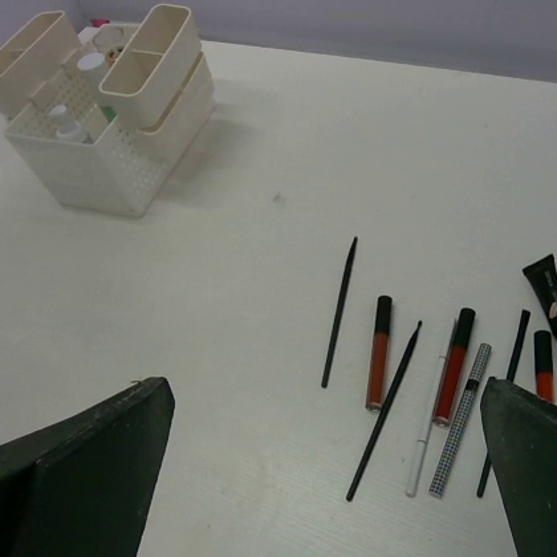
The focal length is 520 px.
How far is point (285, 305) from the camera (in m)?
0.479
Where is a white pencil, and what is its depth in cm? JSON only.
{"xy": [423, 443], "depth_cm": 38.9}
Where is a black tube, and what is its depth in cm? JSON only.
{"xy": [553, 308], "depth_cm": 41.9}
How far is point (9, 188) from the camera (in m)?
0.634
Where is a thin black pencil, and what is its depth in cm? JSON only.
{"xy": [340, 312], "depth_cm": 46.5}
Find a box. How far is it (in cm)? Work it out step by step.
Pixel: (102, 179)
Edges: (29, 165), (195, 27)
Span in pixels = √((195 - 29)² + (165 - 27)²) = 216 px
Physical span ≈ 22.5 cm
Distance = focal length · physical span / span in pixels = 520 · 22.5 / 216 = 54.2 cm
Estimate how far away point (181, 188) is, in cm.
58.6
